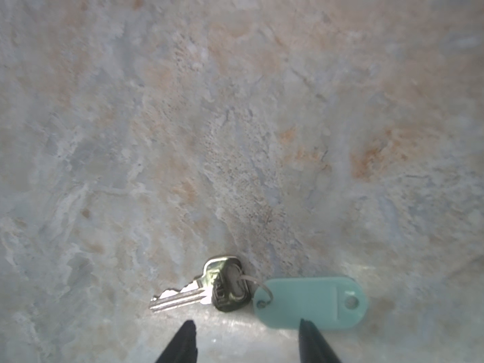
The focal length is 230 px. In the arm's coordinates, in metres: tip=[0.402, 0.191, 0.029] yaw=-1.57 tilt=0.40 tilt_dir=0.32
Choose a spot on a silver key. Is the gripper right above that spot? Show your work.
Silver key: at (196, 293)
Going straight down, the gripper lands at: (256, 314)
Offset right in the image: about -0.030 m
Offset up in the image: about 0.008 m
Image right, in the arm's axes = (cos(yaw), sin(yaw)) = (cos(-1.57), sin(-1.57)) = (0.001, -1.000)
Image up, in the arm's axes = (-sin(yaw), cos(yaw)) = (1.000, 0.001)
Move = offset right * image right + offset up * image up = -0.030 * (0.001, -1.000) + 0.008 * (1.000, 0.001) = (0.008, 0.030) m
Target = tip + move = (0.402, 0.191) + (0.008, 0.030) = (0.410, 0.221) m
Distance to move = sqrt(0.008^2 + 0.030^2) = 0.031 m
Lined up (within 0.02 m)? 0.031 >= 0.02, so no
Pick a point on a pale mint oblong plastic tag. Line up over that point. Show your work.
Pale mint oblong plastic tag: at (329, 301)
Going straight down, the gripper lands at: (256, 314)
Offset right in the image: about 0.033 m
Offset up in the image: about 0.009 m
Image right, in the arm's axes = (cos(yaw), sin(yaw)) = (cos(-1.57), sin(-1.57)) = (0.001, -1.000)
Image up, in the arm's axes = (-sin(yaw), cos(yaw)) = (1.000, 0.001)
Move = offset right * image right + offset up * image up = 0.033 * (0.001, -1.000) + 0.009 * (1.000, 0.001) = (0.009, -0.033) m
Target = tip + move = (0.402, 0.191) + (0.009, -0.033) = (0.411, 0.158) m
Distance to move = sqrt(0.009^2 + (-0.033)^2) = 0.034 m
Lined up already (within 0.02 m)? 0.034 >= 0.02, so no
